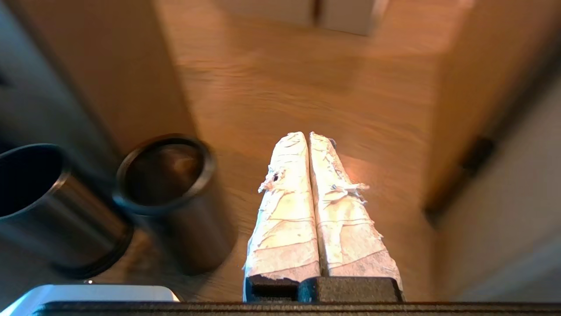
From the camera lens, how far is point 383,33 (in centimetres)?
156.0

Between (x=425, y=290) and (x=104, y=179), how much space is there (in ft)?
2.843

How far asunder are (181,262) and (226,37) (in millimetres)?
1262

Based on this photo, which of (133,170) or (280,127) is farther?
(280,127)

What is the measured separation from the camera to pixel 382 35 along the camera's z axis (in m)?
1.553

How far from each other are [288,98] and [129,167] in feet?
2.489

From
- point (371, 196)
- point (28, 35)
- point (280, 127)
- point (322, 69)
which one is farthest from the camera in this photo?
point (322, 69)

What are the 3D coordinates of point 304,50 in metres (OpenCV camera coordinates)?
(0.127, -0.558, 1.455)

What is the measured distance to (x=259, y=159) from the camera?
0.987m

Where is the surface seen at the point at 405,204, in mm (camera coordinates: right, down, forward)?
(388, 140, 871)

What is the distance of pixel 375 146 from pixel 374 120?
0.454ft

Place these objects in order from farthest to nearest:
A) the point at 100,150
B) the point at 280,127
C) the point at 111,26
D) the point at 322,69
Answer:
the point at 322,69 > the point at 280,127 > the point at 100,150 > the point at 111,26

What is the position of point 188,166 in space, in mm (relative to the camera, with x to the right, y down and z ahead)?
(-213, 17, 661)

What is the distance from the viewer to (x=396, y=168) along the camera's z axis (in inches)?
37.90

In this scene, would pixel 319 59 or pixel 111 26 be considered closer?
pixel 111 26

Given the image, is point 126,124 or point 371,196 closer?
point 126,124

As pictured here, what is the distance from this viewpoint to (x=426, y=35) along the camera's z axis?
154.4cm

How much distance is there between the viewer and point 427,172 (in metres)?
0.926

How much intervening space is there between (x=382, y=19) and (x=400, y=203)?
4.165ft

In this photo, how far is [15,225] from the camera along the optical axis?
0.548m

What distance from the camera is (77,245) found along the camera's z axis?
0.672m

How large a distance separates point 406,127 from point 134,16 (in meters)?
0.955

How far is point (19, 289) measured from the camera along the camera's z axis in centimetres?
73.5
